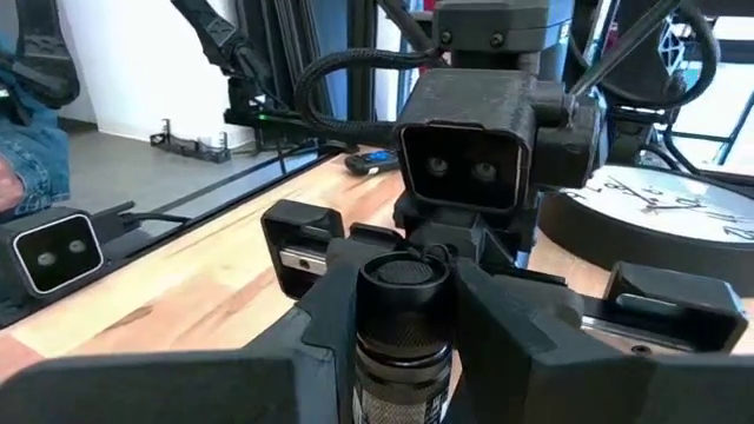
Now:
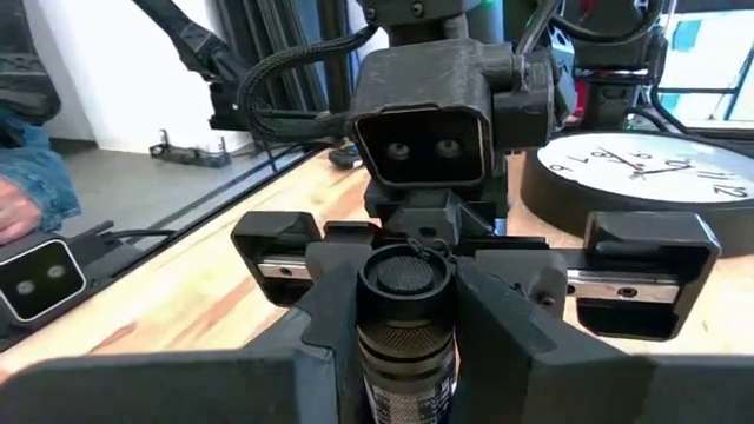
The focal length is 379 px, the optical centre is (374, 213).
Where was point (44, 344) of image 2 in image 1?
[57, 319]
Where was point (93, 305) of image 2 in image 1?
[108, 284]
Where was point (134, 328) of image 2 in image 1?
[152, 310]
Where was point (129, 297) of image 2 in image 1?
[145, 279]
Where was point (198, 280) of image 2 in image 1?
[215, 270]
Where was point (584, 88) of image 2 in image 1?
hidden
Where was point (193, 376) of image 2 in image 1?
on the gripper
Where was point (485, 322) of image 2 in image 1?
on the gripper
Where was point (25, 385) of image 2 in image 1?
on the gripper
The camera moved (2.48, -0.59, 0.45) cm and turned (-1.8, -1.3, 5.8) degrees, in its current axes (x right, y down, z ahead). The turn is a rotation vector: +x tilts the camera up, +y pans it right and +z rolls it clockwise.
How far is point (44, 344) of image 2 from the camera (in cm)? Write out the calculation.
In image 1: (57, 319)
Lens distortion: small
Without the rotation = (57, 319) rotated by (1.8, 1.3, -5.8) degrees = (86, 335)
Shift in x = 86 - 44 = 42 px
Pixels from centre = 86 - 374 = -288 px
Depth = (focal length * move right - pixels from centre * move ahead) / shift = (379 * 2.48 - (-288) * 0.45) / 42 = (939.92 - (-129.6)) / 42 = 1069.52 / 42 = 25.5 cm
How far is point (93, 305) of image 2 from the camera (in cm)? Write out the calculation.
In image 1: (108, 284)
Lens distortion: small
Without the rotation = (108, 284) rotated by (1.8, 1.3, -5.8) degrees = (130, 296)
Shift in x = 130 - 93 = 37 px
Pixels from centre = 130 - 374 = -244 px
Depth = (focal length * move right - pixels from centre * move ahead) / shift = (379 * 2.48 - (-244) * 0.45) / 37 = (939.92 - (-109.8)) / 37 = 1049.72 / 37 = 28.4 cm
